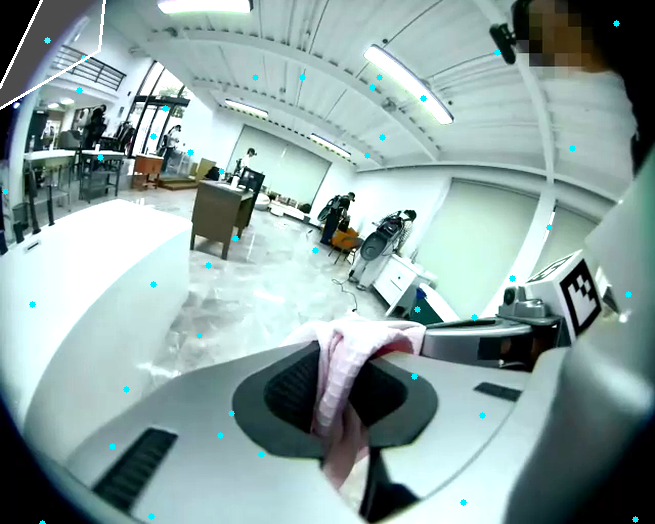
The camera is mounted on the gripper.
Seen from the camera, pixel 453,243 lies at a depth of 2.10 m.
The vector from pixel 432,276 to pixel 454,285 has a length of 0.38 m.
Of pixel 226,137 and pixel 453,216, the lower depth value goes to pixel 453,216.
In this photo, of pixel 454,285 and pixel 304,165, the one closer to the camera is pixel 454,285.
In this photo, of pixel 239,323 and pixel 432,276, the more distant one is pixel 432,276.
